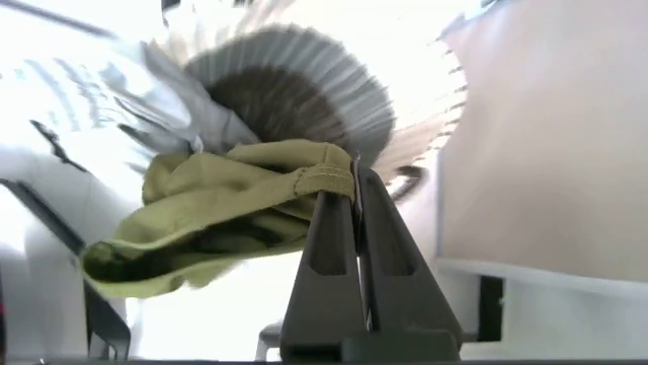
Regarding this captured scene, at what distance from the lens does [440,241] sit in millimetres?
1067

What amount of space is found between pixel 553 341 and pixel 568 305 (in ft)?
0.336

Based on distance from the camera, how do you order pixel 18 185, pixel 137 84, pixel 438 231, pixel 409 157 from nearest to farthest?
pixel 137 84
pixel 409 157
pixel 18 185
pixel 438 231

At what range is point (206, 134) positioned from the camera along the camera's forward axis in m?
0.471

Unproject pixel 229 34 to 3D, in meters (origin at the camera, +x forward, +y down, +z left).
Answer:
(0.475, -0.215, 0.133)

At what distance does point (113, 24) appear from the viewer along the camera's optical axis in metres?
0.729

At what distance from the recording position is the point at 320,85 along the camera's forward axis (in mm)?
735

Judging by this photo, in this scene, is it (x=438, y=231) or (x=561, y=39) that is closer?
(x=561, y=39)

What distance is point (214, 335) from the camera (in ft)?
2.574

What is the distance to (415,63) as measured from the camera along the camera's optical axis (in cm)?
57.4

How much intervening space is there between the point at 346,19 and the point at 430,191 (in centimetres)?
71.0

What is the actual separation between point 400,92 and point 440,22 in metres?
0.747

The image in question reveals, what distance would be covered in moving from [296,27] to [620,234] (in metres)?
0.778

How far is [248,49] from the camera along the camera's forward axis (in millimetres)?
583

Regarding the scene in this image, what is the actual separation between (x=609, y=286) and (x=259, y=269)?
2.563ft

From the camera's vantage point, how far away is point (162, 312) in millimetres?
739

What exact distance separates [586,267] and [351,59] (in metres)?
0.687

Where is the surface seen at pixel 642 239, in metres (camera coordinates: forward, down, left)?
(0.646, 0.114, -0.646)

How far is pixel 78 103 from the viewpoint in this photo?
0.915 ft

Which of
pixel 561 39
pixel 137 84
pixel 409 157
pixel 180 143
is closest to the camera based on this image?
pixel 137 84

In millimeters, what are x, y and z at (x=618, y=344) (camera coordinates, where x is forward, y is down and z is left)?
(669, 335, -619)

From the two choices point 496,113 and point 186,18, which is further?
point 496,113
